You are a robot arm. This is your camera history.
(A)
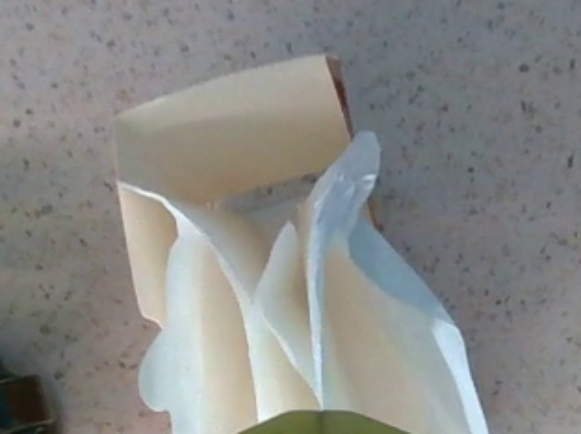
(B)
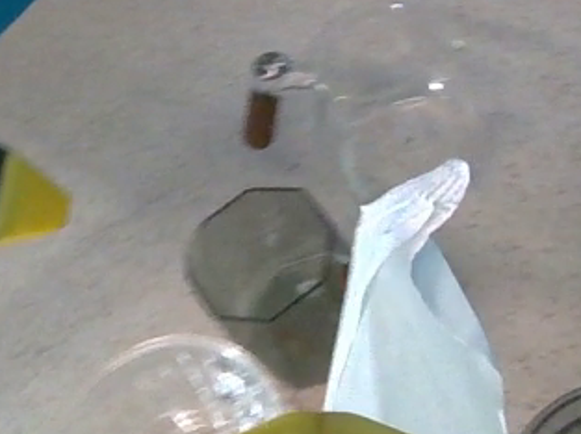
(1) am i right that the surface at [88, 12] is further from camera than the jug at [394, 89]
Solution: yes
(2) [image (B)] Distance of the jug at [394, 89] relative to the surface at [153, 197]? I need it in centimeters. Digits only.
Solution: 20.1
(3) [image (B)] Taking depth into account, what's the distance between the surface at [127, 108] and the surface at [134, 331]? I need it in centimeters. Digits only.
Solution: 21.1
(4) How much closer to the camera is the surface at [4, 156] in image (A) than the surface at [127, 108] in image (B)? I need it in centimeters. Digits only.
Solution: 34.0
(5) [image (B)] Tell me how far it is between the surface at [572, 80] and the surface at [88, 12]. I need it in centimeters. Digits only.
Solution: 46.6
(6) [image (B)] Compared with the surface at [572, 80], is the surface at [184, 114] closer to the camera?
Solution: no
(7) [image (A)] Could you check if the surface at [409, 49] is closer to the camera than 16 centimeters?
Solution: no
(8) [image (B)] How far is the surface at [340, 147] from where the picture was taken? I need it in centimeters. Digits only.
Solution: 53.0
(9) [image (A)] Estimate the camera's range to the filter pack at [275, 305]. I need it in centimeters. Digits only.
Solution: 12.3
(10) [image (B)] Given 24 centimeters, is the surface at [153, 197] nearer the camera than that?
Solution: no
